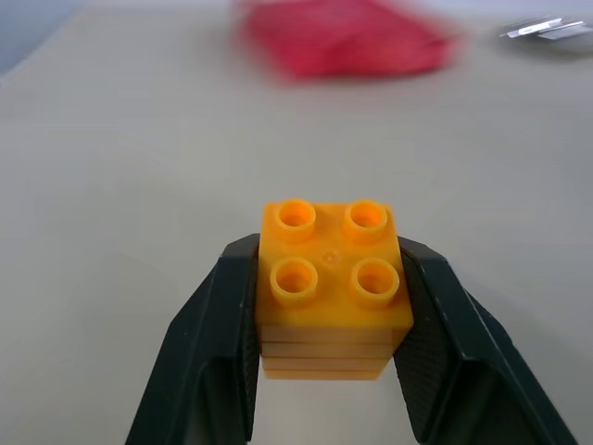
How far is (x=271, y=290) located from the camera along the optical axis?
2.91 inches

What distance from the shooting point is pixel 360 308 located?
0.074 m

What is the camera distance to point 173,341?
0.199ft

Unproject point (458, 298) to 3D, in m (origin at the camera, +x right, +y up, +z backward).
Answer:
(0.030, -0.014, -0.067)

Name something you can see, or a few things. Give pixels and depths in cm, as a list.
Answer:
- orange-yellow cube (332, 287): 7.7 cm

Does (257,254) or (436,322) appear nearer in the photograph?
(436,322)

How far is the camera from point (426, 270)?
7.4 centimetres

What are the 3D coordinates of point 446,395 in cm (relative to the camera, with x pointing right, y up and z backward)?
(2.6, -2.9, -6.2)

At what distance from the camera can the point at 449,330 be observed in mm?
61

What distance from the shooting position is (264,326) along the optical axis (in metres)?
0.073

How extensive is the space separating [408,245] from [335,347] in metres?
0.029

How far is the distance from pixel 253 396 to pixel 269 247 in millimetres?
31

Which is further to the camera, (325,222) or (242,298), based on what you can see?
(325,222)

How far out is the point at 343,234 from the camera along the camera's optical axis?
86mm

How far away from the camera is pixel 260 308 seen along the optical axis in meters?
0.074

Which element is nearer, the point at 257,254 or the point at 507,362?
the point at 507,362

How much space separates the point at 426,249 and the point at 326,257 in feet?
0.076
